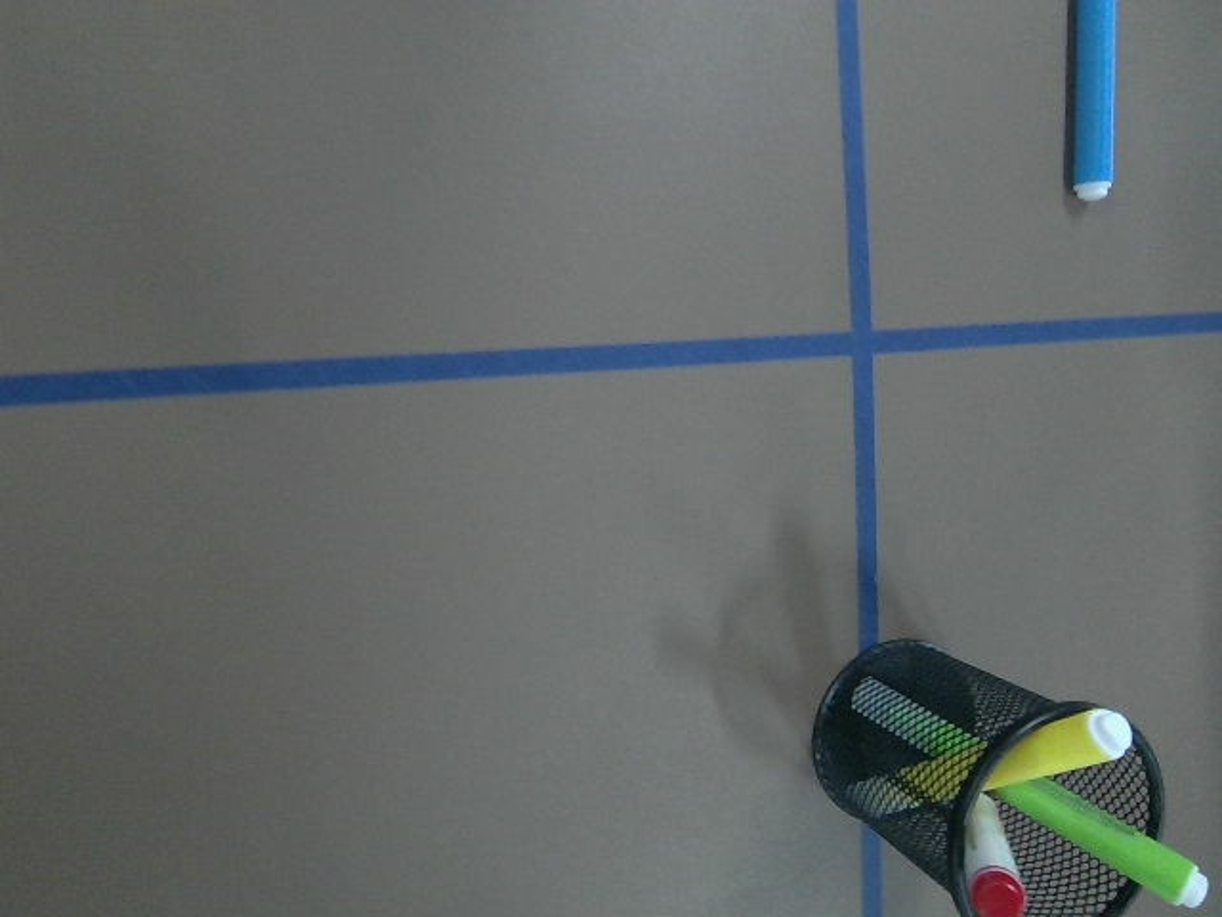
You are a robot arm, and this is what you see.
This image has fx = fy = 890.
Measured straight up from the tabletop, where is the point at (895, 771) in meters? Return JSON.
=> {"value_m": 0.040}
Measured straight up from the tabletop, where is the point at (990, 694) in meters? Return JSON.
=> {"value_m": 0.056}
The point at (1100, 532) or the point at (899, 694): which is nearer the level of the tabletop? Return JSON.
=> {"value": "point at (1100, 532)"}
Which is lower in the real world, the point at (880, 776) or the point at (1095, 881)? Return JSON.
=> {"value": "point at (880, 776)"}
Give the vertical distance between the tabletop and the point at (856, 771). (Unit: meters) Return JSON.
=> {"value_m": 0.019}
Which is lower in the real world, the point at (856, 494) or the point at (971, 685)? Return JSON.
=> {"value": "point at (856, 494)"}
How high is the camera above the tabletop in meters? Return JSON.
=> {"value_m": 0.327}
